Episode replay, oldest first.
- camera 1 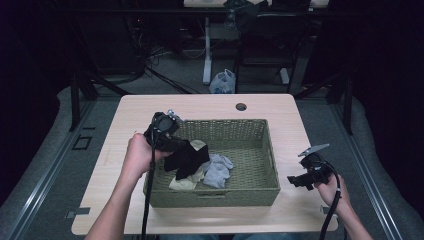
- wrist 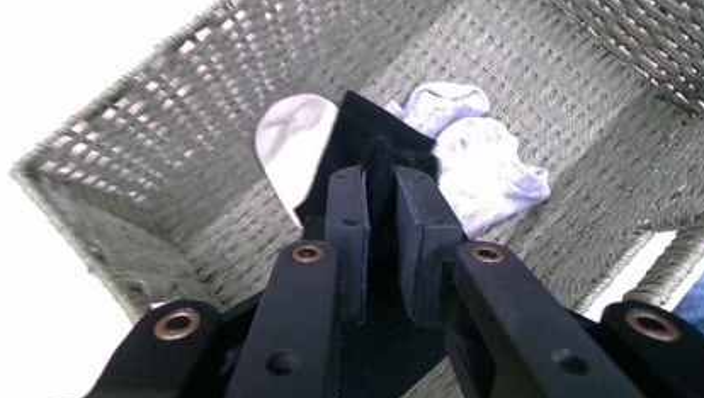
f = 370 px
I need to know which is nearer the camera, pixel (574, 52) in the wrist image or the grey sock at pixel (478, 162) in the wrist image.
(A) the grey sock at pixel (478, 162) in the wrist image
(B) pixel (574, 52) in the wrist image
(A) the grey sock at pixel (478, 162) in the wrist image
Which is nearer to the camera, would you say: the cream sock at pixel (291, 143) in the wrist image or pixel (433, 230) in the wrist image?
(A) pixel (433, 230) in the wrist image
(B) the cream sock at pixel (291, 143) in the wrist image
(A) pixel (433, 230) in the wrist image
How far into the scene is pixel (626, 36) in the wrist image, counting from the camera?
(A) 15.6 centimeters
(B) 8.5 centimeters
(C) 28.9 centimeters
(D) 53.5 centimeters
(C) 28.9 centimeters
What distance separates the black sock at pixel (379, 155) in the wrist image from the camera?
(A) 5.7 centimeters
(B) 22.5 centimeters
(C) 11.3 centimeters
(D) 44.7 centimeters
(C) 11.3 centimeters
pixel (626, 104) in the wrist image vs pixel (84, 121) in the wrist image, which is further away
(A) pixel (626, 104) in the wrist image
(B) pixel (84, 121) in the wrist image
(A) pixel (626, 104) in the wrist image
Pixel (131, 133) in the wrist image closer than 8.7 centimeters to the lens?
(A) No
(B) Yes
(A) No
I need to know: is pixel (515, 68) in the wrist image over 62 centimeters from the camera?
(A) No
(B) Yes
(A) No
